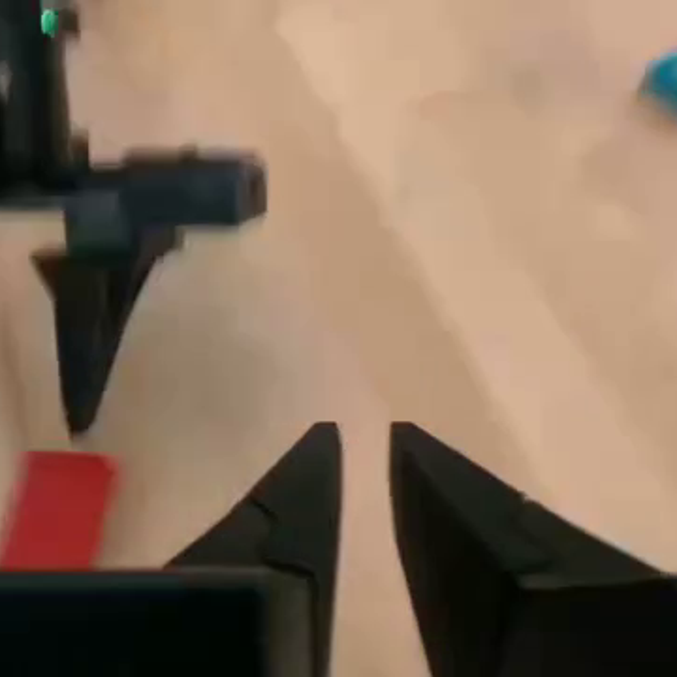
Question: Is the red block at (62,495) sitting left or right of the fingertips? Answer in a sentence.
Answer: Compared with the jaws, the red block at (62,495) is off to the left.

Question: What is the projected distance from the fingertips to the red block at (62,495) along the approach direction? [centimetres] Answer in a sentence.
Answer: The forward offset of the red block at (62,495) from the gripper's fingertips along the gripper's pointing direction is 9.9 centimetres.

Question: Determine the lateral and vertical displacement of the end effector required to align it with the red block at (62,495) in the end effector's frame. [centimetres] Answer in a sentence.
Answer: To center the red block at (62,495) on the tool axis, the gripper moves 10.2 centimetres to the left and 8.1 centimetres down.

